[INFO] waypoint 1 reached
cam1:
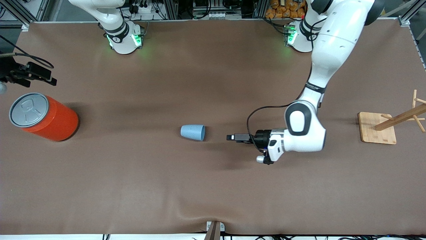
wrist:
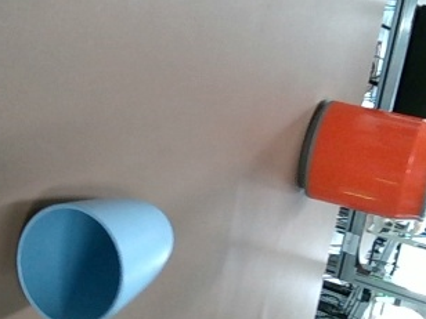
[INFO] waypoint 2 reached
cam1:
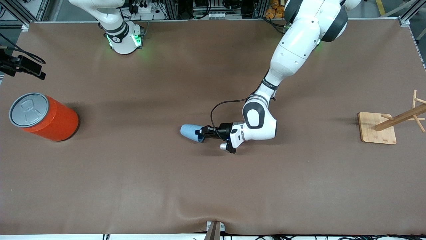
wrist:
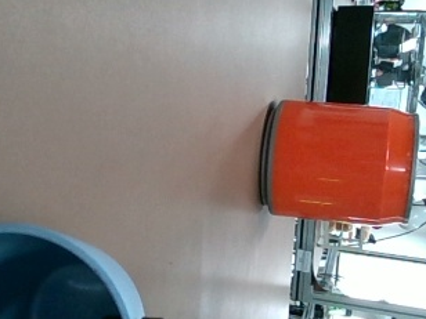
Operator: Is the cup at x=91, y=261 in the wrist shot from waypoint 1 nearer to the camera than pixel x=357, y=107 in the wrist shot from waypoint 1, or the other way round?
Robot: the cup at x=91, y=261 in the wrist shot from waypoint 1
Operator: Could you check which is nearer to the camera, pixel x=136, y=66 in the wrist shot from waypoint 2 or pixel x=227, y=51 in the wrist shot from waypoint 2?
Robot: pixel x=136, y=66 in the wrist shot from waypoint 2
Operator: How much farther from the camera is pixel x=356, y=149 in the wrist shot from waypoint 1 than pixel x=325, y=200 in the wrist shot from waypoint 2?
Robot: 117 millimeters
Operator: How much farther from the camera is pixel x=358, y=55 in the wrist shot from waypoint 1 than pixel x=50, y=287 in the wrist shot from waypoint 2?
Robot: 932 millimeters
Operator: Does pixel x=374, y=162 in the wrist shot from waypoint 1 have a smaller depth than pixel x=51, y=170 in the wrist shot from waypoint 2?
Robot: no
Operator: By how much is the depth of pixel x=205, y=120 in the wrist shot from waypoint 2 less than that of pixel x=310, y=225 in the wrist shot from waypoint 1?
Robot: 625 millimeters
